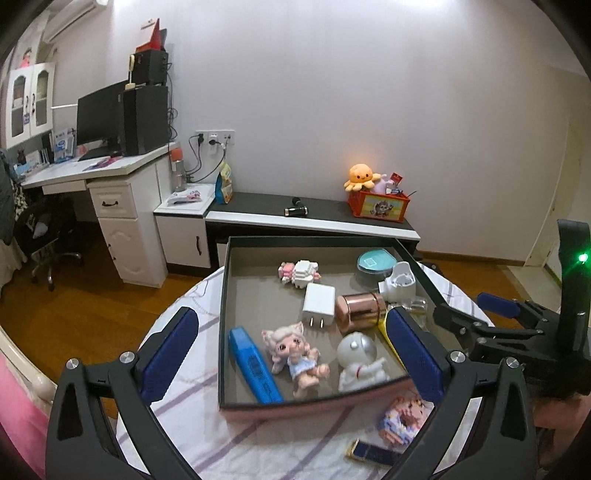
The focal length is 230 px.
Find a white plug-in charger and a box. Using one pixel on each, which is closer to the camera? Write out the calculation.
White plug-in charger: pixel (318, 300), depth: about 27.6 cm
Box: pixel (366, 204), depth: about 120.0 cm
Depths: 27.6 < 120.0
Answer: white plug-in charger
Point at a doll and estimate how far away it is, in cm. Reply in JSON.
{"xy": [286, 344], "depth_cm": 20.7}
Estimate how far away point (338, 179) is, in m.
1.343
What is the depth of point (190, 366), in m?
0.204
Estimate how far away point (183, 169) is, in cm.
120.7
